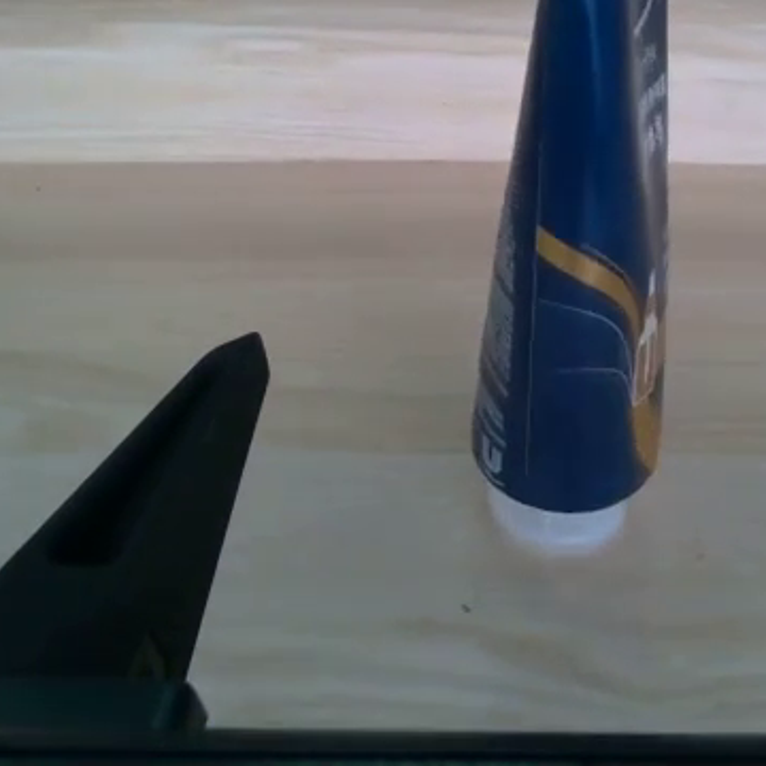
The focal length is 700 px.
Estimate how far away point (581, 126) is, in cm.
14.8
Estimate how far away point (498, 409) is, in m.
0.201
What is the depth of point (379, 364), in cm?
32.2
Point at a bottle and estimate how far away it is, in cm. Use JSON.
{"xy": [575, 328], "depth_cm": 17.6}
